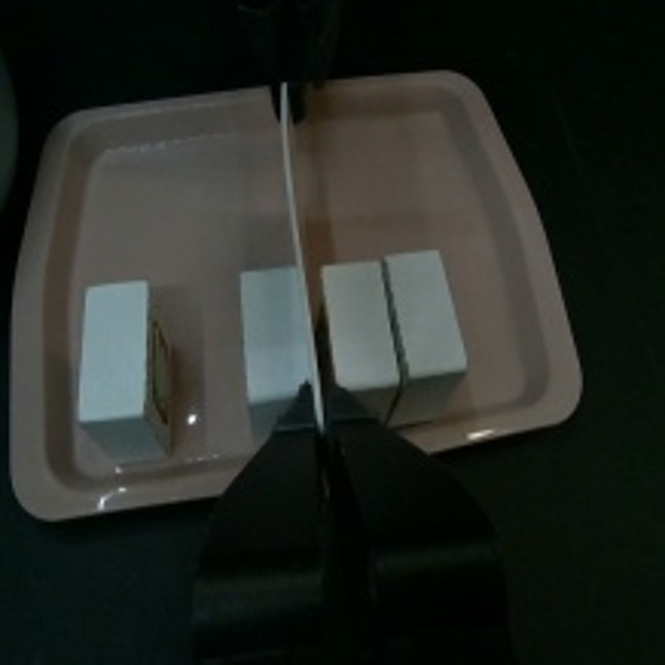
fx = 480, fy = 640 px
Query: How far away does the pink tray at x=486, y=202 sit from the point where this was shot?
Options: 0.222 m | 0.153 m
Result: 0.222 m
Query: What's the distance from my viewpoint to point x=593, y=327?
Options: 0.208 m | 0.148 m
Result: 0.208 m
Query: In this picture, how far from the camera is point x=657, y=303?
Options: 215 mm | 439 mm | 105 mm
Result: 215 mm
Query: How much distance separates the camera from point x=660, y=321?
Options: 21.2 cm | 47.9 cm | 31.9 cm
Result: 21.2 cm
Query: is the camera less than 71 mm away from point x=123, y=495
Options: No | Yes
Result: No
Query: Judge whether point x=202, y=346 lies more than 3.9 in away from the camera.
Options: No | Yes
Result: Yes
